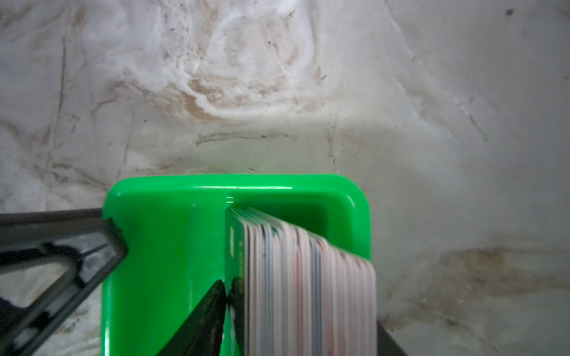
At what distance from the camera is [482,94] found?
8.9 cm

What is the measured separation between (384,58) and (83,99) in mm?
185

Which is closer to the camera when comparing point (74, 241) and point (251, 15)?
point (74, 241)

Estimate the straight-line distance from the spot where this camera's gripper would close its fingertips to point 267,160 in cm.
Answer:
6.0

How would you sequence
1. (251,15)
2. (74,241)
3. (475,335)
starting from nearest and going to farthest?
(74,241), (475,335), (251,15)

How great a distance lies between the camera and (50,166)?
0.136m

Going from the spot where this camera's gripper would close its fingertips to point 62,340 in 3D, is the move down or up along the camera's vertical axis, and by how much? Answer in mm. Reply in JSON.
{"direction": "down", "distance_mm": 47}

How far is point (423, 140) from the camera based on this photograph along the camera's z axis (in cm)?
9.3

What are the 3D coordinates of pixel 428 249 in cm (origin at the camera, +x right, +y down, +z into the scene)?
(6.7, 3.1, 9.1)

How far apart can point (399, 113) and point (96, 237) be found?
13.2 centimetres

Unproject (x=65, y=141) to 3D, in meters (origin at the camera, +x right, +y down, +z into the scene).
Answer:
(-0.145, -0.022, 0.134)

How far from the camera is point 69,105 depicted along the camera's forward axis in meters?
0.134

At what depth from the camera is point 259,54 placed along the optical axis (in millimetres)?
110

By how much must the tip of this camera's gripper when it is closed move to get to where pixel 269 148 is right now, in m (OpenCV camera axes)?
(-0.007, -0.065, 0.012)

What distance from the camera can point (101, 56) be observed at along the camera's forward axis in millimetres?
131

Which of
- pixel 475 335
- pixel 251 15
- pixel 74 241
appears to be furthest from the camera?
pixel 251 15

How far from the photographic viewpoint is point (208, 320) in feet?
0.240

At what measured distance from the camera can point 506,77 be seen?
0.088 meters

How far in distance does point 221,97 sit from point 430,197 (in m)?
0.116

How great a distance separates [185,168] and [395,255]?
0.386 ft

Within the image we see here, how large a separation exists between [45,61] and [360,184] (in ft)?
0.732

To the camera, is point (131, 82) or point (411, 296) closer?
point (411, 296)

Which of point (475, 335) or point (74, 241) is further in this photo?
point (475, 335)

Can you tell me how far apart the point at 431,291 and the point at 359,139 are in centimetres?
7.2

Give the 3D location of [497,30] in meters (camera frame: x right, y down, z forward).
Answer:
(0.097, -0.061, 0.089)

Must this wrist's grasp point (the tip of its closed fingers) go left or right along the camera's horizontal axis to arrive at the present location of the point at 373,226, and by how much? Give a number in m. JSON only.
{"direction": "right", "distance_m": 0.044}

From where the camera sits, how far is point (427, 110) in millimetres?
93
